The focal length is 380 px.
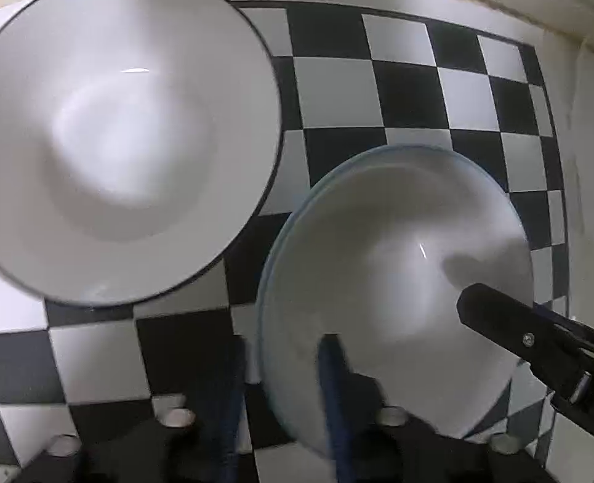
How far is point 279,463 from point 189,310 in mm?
95

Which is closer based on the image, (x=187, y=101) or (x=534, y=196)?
(x=187, y=101)

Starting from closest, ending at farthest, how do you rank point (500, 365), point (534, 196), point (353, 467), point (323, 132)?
point (353, 467), point (500, 365), point (323, 132), point (534, 196)

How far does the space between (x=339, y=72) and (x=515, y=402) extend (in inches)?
9.67

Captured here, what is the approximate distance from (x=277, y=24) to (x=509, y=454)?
0.644 feet

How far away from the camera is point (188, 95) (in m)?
0.15

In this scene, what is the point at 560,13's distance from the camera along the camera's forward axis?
0.725 feet

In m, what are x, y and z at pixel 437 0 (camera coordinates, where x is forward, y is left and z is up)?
(0.197, -0.093, 0.156)

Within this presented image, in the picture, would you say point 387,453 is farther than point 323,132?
No

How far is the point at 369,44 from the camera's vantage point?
18.4cm

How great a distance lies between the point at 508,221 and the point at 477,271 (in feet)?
0.09

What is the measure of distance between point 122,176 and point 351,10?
0.488 feet

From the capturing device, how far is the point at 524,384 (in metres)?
0.22

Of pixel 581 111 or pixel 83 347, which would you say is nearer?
pixel 83 347

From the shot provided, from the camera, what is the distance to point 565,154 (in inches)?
9.07

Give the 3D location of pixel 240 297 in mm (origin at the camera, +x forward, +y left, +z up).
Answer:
(168, 25, -25)

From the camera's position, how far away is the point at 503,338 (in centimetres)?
12.7

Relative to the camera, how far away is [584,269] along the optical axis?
240mm

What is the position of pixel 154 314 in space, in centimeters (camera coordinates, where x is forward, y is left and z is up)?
(15.8, 6.3, -3.2)

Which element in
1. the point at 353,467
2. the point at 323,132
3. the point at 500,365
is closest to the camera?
the point at 353,467

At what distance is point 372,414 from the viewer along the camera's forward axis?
0.08 m

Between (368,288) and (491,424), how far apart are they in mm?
159

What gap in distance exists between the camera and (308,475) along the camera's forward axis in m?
0.18
